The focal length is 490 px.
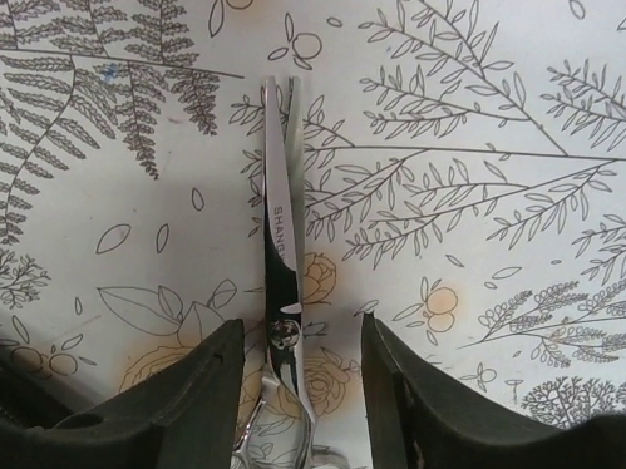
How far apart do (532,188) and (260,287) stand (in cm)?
8.5

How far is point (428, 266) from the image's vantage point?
0.150 meters

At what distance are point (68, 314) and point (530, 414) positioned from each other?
162 mm

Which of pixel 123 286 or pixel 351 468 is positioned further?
pixel 351 468

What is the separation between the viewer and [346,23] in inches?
4.87

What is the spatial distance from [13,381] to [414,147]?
0.128 metres

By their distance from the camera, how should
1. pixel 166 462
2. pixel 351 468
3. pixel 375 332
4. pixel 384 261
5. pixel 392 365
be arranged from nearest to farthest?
pixel 166 462 → pixel 392 365 → pixel 375 332 → pixel 384 261 → pixel 351 468

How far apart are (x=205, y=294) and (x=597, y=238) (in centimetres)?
12.2

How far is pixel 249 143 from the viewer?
13.1 centimetres

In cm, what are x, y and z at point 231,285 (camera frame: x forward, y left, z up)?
(14.5, 2.4, -1.5)

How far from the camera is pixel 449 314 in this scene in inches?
6.19

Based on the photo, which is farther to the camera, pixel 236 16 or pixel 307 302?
pixel 307 302

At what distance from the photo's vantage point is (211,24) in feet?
0.394

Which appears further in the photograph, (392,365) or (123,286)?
(123,286)

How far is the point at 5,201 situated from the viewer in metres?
0.128

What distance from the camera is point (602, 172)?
0.479 ft

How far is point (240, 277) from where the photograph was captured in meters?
0.144

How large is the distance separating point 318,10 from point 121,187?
67 mm

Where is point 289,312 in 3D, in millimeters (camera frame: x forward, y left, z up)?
(145, 7, -23)

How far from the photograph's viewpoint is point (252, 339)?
5.99 inches

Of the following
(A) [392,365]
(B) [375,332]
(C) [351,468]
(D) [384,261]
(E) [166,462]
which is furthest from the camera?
(C) [351,468]

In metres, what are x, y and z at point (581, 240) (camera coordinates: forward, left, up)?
(0.153, -0.083, -0.002)
